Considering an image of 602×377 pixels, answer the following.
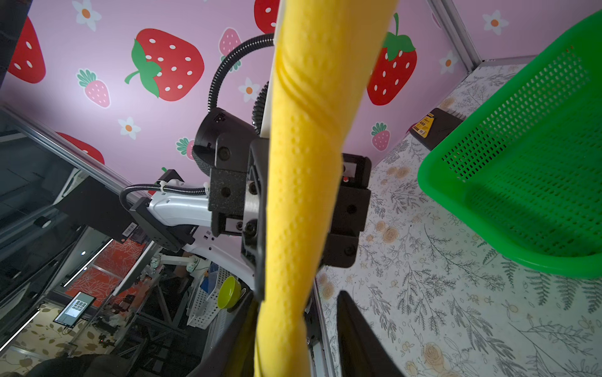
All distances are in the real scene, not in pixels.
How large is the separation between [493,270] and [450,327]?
10.1cm

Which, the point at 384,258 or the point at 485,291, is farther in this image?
the point at 384,258

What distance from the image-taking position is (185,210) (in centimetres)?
31.4

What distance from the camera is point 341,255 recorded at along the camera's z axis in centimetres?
13.3

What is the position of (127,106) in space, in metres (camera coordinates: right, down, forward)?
(-0.498, -0.209, 0.615)

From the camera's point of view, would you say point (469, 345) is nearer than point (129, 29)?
Yes

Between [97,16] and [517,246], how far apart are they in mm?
928

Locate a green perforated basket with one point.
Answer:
(521, 163)

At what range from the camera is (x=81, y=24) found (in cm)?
53.4

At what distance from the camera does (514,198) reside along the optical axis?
0.341 metres

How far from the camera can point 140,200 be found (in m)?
0.332

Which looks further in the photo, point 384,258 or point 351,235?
point 384,258

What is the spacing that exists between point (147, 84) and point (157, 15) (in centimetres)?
16.5

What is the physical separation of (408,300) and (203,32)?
2.470 ft

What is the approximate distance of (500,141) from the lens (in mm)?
387

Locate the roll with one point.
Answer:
(303,179)

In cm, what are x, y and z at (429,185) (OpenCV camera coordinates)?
(23.0, 0.3, 37.1)

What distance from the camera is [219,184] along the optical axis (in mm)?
135

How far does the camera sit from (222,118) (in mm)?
201
